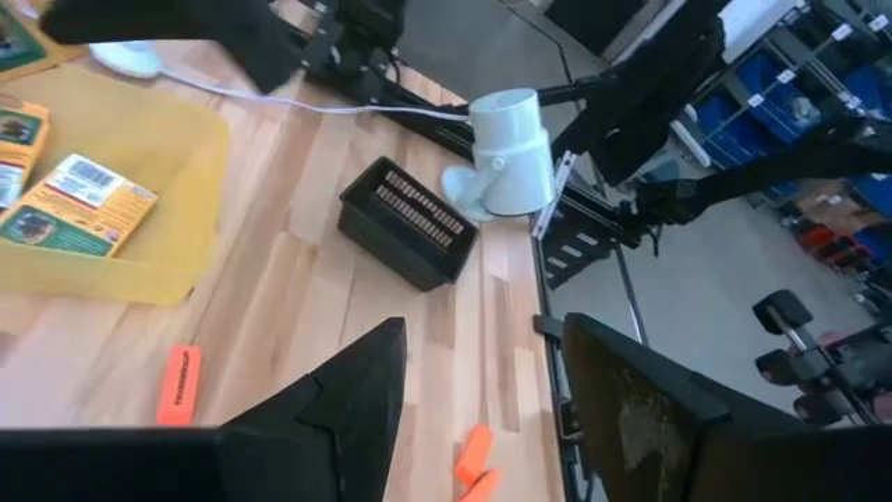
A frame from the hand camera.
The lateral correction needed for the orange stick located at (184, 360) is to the left.
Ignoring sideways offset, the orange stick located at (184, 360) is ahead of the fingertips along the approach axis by 20.2 cm.
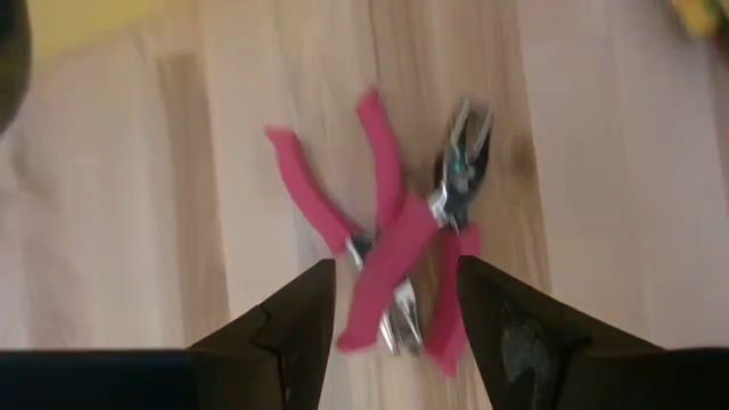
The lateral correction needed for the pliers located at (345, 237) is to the left.
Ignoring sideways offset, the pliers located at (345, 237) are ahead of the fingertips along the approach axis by 8.0 cm.
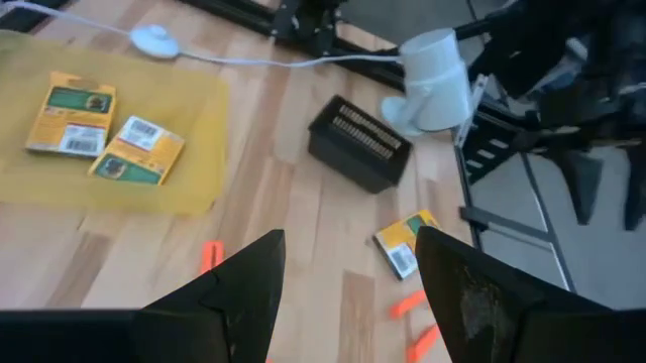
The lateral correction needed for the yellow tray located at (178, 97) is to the left.
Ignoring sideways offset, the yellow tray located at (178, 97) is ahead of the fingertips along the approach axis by 37.8 cm.
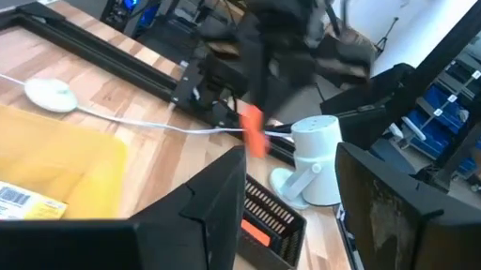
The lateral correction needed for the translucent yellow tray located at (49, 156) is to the left.
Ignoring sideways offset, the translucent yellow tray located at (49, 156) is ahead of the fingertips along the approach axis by 23.5 cm.
